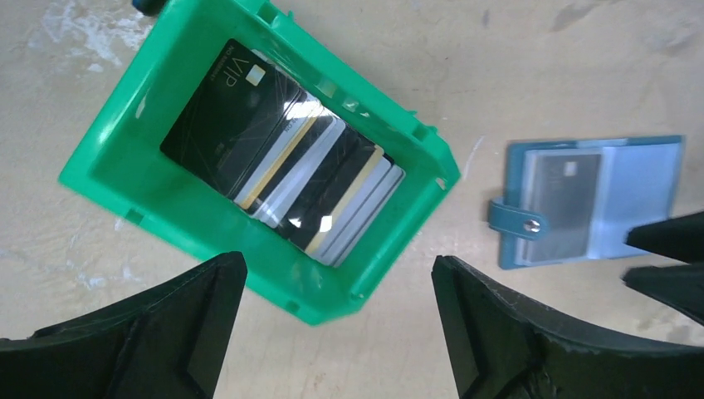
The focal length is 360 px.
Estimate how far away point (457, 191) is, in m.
0.275
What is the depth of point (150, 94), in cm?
16.4
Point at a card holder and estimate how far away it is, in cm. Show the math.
Position in the image: (590, 187)
Edges: (583, 140), (589, 258)
Size in the image = √((589 - 583)² + (258 - 140)²) = 118 px
True size ≈ 9.8 cm
Depth = focal length · true size / size in the image = 360 · 9.8 / 118 = 29.9 cm
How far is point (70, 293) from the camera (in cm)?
24.7
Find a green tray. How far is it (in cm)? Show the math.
Position in the image: (118, 170)
Edges: (128, 68), (407, 243)
Size in the image = √((407 - 128)² + (243 - 68)²) = 329 px
True size ≈ 17.4 cm
Depth = focal length · true size / size in the image = 360 · 17.4 / 329 = 19.0 cm
